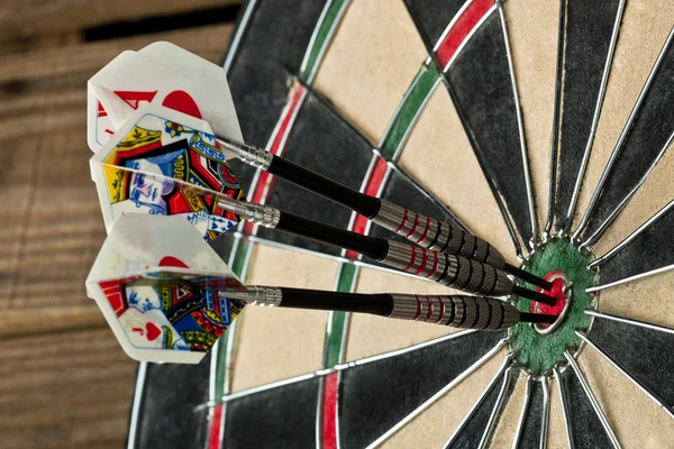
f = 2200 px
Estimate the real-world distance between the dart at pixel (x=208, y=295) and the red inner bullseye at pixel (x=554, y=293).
~0.099 m
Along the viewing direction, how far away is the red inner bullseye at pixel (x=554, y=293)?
~0.550 m
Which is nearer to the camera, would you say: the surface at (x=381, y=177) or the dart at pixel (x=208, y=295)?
the dart at pixel (x=208, y=295)
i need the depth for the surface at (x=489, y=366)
~0.569 m
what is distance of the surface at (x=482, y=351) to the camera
~0.572 m
